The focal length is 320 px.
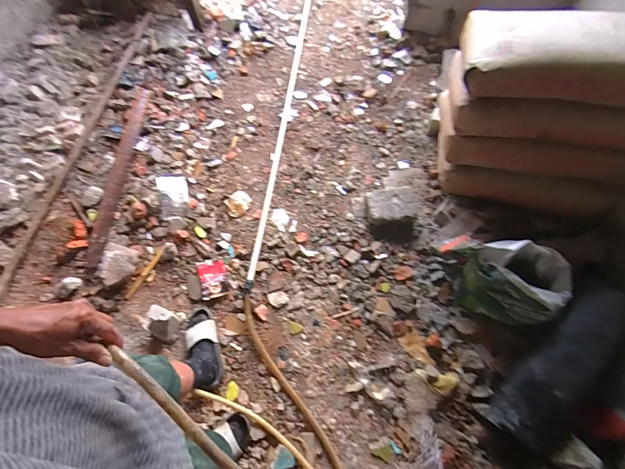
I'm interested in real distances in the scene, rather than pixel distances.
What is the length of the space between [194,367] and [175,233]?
0.592m

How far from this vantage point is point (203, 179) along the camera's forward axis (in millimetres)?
1516

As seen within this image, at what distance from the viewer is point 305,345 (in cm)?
118.6

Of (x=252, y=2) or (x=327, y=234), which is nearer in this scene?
(x=327, y=234)

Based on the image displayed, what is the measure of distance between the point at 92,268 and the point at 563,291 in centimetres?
172.8

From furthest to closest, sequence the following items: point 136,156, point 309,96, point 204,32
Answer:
point 204,32 → point 309,96 → point 136,156

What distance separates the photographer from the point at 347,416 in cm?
108.6

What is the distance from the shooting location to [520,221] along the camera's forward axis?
1.288m

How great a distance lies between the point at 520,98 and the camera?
1033mm

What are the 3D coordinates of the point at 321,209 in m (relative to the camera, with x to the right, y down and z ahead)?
(0.041, -0.113, 1.445)

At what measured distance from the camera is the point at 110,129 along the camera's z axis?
164.6cm

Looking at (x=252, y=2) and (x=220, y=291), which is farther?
(x=252, y=2)

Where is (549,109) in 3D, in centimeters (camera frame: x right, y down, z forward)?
(74.9, -39.4, 102.4)

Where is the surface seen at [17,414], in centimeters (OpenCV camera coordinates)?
(-23.5, 14.3, 25.8)

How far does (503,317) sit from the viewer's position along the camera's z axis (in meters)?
1.160

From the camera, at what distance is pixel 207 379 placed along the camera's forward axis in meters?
1.057

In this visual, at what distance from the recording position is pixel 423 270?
4.292 feet

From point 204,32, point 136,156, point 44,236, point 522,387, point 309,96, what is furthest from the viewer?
point 204,32

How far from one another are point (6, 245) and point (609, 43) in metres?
2.193

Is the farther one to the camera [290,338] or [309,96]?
[309,96]

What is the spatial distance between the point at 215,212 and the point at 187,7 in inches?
64.81

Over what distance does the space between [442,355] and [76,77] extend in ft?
7.706

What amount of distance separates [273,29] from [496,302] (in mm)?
2053
